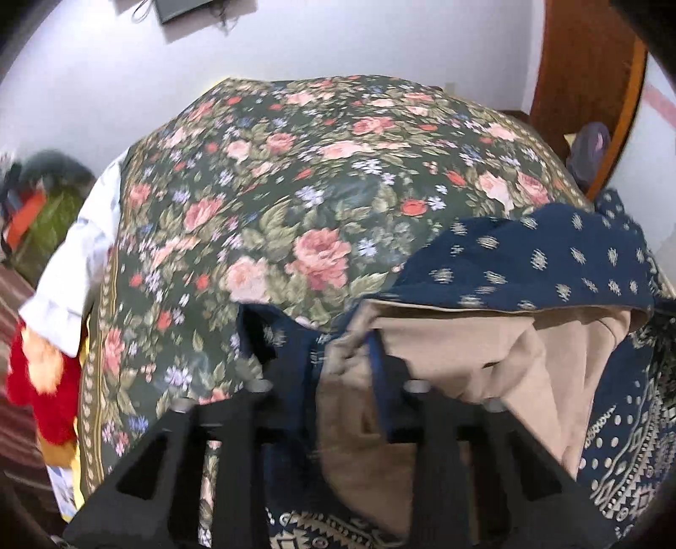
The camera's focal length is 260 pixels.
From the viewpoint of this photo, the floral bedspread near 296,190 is 23.9 centimeters away.
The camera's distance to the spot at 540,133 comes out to 136.1 centimeters.
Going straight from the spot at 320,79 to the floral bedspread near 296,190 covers 42.5 centimeters.
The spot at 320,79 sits 46.8 centimeters from the camera.
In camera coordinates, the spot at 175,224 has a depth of 31.1 centimeters.
